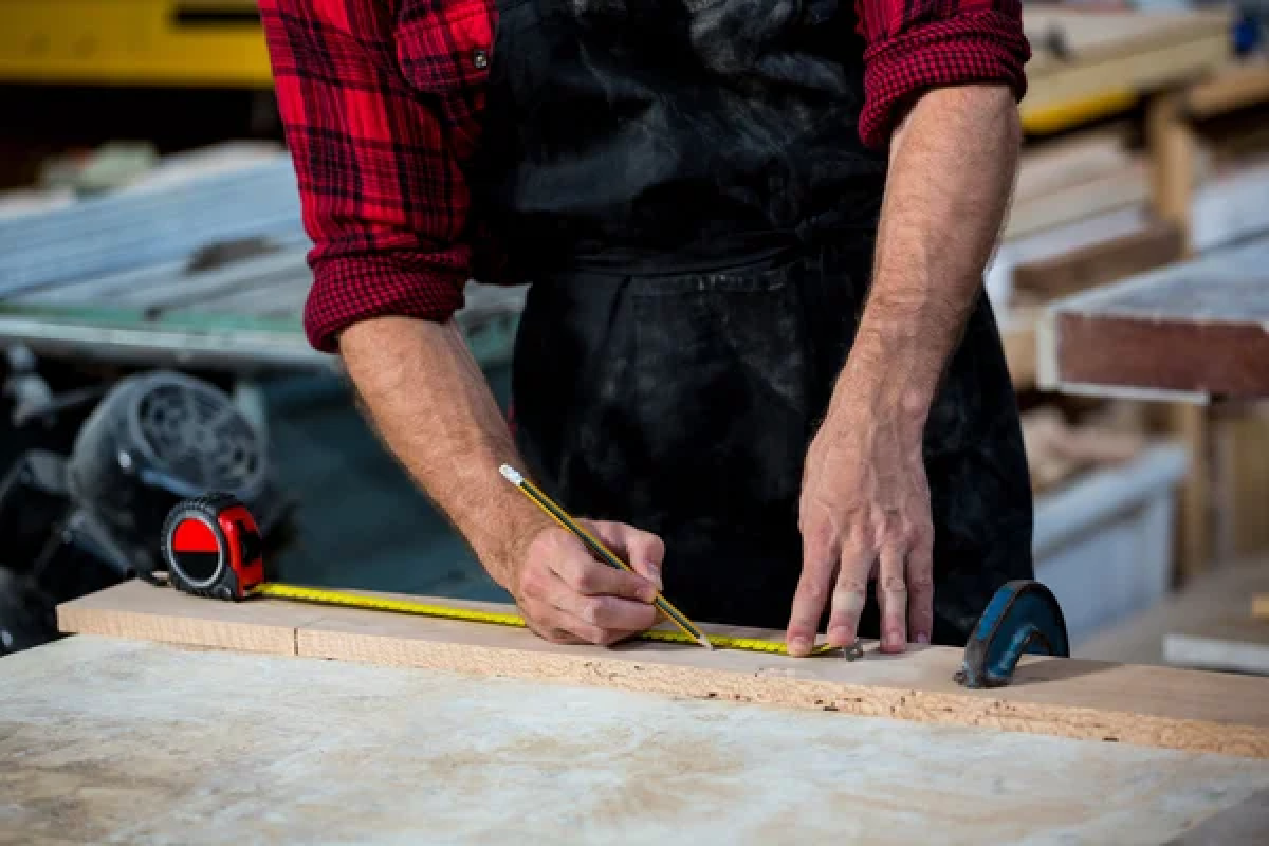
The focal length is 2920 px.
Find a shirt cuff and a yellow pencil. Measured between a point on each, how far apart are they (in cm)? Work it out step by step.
Shirt cuff: at (940, 64), depth ≈ 196.1 cm
Yellow pencil: at (599, 548), depth ≈ 190.8 cm
Gap in the image plane ≈ 39.5 cm
Depth gap = 196.1 − 190.8 = 5.3 cm
Straight-line distance = √(gap in the image plane² + depth gap²) = √(39.5² + 5.3²) = 39.9 cm
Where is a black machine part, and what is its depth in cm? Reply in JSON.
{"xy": [163, 457], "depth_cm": 249.1}
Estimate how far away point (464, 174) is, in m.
2.181
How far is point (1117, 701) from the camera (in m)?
1.722
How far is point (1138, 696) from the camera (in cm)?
172.8
